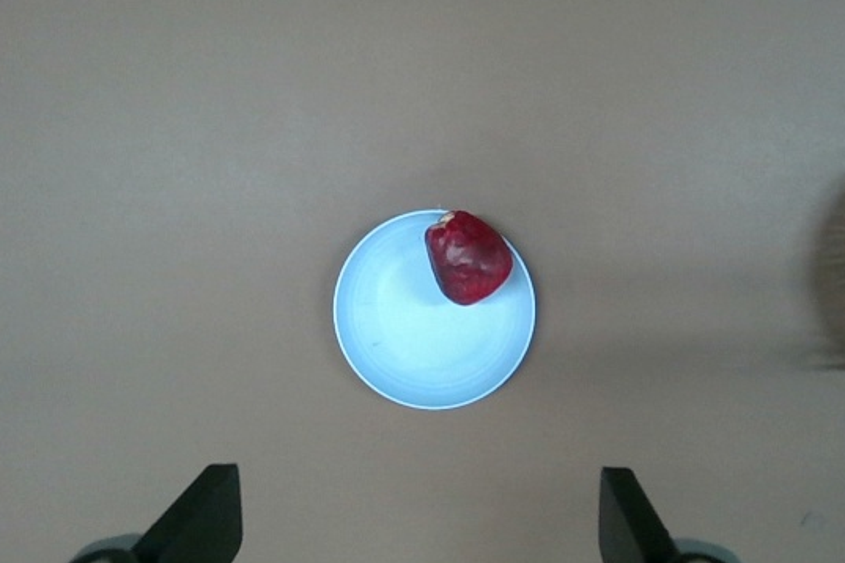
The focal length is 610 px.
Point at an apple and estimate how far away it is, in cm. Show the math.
Location: (469, 253)
Edges: (444, 214), (490, 295)
Size in the image = √((490 - 444)² + (295 - 214)²) = 93 px
Real size ≈ 8.3 cm
Distance from the camera = focal length · real size / size in the image = 610 · 8.3 / 93 = 54.4 cm
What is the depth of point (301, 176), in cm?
61.5
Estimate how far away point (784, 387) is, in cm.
63.6
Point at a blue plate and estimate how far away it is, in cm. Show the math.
Location: (433, 353)
Edges: (343, 266), (521, 360)
Size in the image = √((521 - 343)² + (360 - 266)²) = 201 px
Real size ≈ 20.1 cm
Distance from the camera = focal length · real size / size in the image = 610 · 20.1 / 201 = 61.0 cm
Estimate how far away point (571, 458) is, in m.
0.64
